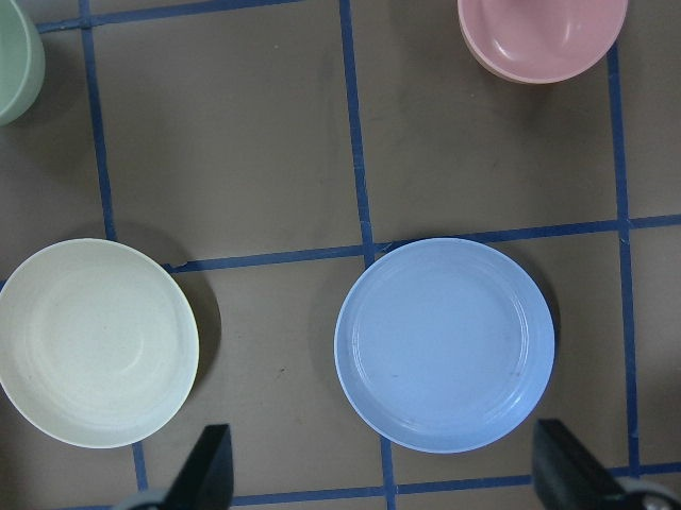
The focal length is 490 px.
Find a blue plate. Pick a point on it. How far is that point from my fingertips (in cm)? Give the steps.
Where the fingertips would meet: at (379, 432), depth ≈ 16.0 cm
Blue plate: at (445, 340), depth ≈ 46.9 cm
Forward = object depth − fingertip depth = 46.9 − 16.0 = 30.9 cm
Right of the fingertips ≈ 8.5 cm
Down from the fingertips ≈ 2.4 cm
Straight-line distance = √(forward² + right² + down²) = √(30.9² + 8.5² + 2.4²) = 32.1 cm
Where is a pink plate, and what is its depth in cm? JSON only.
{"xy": [530, 41], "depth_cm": 44.4}
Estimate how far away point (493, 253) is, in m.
0.44
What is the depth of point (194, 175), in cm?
47.0
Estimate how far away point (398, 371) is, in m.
0.47
